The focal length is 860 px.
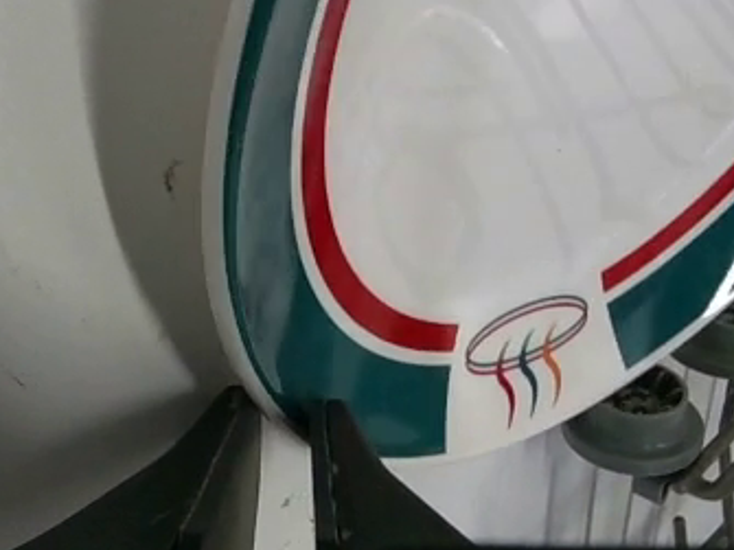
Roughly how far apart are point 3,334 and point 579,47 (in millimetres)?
123

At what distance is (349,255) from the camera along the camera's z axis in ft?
0.50

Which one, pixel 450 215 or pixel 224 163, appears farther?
pixel 450 215

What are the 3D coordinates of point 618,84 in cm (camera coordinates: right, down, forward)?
(5.3, -4.0, 18.8)

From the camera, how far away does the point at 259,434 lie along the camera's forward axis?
0.15 m

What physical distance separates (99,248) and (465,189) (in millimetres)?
78

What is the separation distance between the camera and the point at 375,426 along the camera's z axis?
0.17 meters

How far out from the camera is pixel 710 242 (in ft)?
0.73

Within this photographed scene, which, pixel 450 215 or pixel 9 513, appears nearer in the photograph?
pixel 9 513

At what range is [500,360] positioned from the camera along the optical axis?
0.646 feet

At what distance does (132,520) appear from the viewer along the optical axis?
8.5cm

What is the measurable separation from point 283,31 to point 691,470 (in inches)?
6.59

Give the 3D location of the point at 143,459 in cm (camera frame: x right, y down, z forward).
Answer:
(-3.7, 3.0, 13.8)

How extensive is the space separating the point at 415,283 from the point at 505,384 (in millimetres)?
42

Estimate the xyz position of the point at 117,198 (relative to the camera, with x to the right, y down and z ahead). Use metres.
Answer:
(-0.035, -0.011, 0.118)

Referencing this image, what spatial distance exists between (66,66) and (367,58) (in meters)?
0.05

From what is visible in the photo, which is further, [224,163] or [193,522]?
[224,163]

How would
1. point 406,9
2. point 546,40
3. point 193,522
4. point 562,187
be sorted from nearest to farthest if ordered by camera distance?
point 193,522
point 406,9
point 546,40
point 562,187

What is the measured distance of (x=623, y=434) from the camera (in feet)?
0.72

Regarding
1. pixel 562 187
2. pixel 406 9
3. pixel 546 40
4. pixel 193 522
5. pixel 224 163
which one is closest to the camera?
pixel 193 522

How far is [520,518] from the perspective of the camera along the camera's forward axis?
25.6 cm

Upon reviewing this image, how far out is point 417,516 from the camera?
0.293ft

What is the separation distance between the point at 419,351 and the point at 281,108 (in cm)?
7.1
